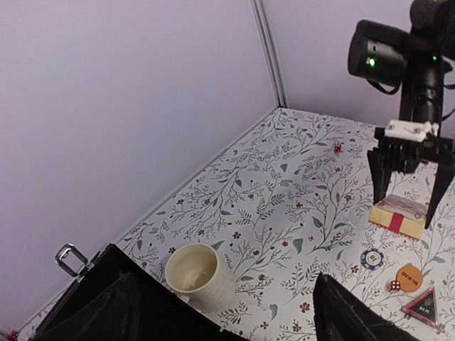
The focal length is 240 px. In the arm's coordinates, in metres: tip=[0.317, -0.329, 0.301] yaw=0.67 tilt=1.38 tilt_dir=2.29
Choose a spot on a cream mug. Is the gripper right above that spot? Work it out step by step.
Cream mug: pixel (197, 275)
Spot straight below the gripper: below the picture
Error right in the picture: about -0.129 m
Error up in the picture: about 0.166 m
Picture right, in the arm's axes = (cos(yaw), sin(yaw)) = (cos(0.67), sin(0.67)) = (0.784, 0.621)
Picture up, in the arm's axes = (-sin(yaw), cos(yaw)) = (-0.621, 0.784)
Move = error right * picture right + error up * picture up = -0.129 * (0.784, 0.621) + 0.166 * (-0.621, 0.784) = (-0.204, 0.050) m
Goal = tip + move = (0.317, -0.329) + (-0.204, 0.050) = (0.113, -0.279) m
Length of the move = sqrt((-0.204)^2 + 0.050^2) = 0.210 m
Lined up (within 0.02 m)? 0.210 >= 0.02, so no
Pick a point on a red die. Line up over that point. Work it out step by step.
Red die: pixel (394, 285)
Spot straight below the gripper: below the picture
Error right in the picture: about 0.198 m
Error up in the picture: about 0.074 m
Picture right, in the arm's axes = (cos(yaw), sin(yaw)) = (cos(0.67), sin(0.67)) = (0.784, 0.621)
Picture up, in the arm's axes = (-sin(yaw), cos(yaw)) = (-0.621, 0.784)
Move = error right * picture right + error up * picture up = 0.198 * (0.784, 0.621) + 0.074 * (-0.621, 0.784) = (0.109, 0.181) m
Goal = tip + move = (0.317, -0.329) + (0.109, 0.181) = (0.426, -0.148) m
Length of the move = sqrt(0.109^2 + 0.181^2) = 0.211 m
Lined up already (within 0.02 m)? 0.211 >= 0.02, so no
